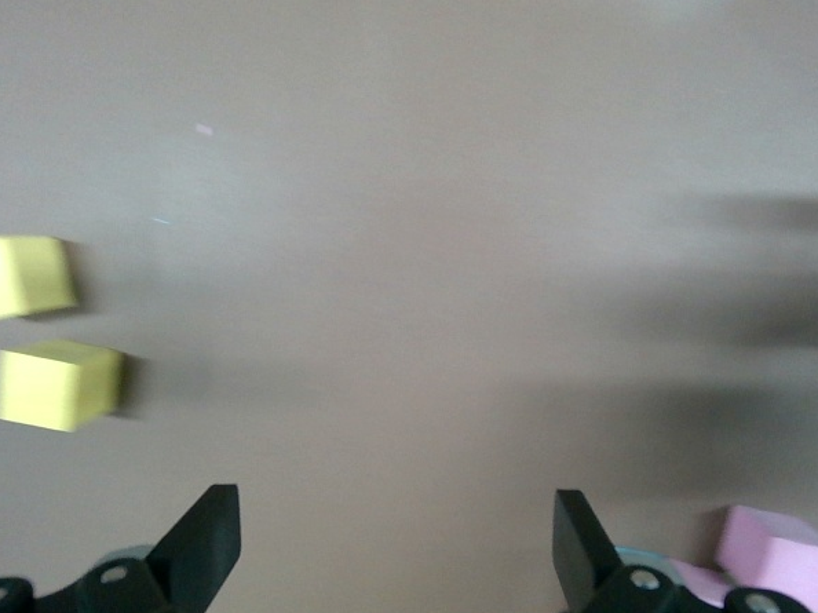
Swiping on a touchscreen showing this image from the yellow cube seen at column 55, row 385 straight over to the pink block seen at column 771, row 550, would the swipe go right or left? Right.
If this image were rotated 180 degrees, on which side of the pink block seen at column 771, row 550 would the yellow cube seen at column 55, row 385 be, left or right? Right.
